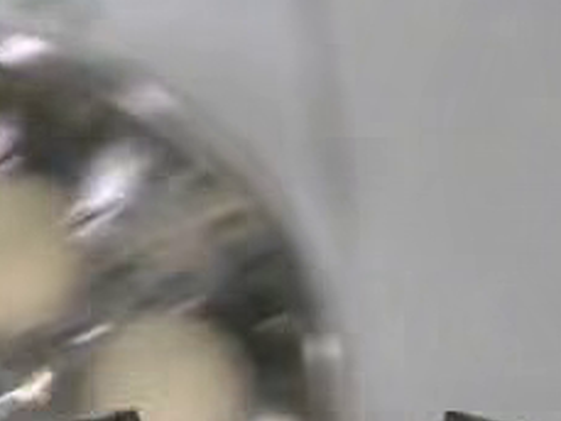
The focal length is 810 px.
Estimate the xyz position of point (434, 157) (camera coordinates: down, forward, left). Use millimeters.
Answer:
(-38, 598, -112)

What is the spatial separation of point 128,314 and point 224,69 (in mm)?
388

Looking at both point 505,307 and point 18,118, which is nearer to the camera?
point 18,118

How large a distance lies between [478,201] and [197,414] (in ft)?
0.892

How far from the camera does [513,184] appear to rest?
51.7 cm

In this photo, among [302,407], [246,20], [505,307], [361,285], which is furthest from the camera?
[246,20]

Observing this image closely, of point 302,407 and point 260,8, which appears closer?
point 302,407

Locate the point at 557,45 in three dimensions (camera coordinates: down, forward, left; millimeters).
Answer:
(-99, 499, -167)

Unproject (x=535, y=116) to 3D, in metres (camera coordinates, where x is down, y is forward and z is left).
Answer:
(-0.058, 0.507, -0.156)

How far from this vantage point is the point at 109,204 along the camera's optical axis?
40.1 centimetres

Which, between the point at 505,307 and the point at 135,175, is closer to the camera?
the point at 135,175

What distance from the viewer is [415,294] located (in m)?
0.601

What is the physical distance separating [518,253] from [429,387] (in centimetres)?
13.1

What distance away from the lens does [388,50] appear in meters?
0.675

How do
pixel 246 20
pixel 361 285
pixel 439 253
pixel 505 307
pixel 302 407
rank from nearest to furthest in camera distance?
pixel 302 407
pixel 505 307
pixel 439 253
pixel 361 285
pixel 246 20

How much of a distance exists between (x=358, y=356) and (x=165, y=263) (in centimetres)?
27.0

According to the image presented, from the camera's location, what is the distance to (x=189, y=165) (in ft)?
1.302

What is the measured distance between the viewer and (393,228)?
25.08 inches

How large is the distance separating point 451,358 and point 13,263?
319 mm

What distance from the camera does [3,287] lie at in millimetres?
354

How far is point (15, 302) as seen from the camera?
35.6cm

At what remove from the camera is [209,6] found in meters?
0.755

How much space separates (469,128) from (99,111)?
27.5cm
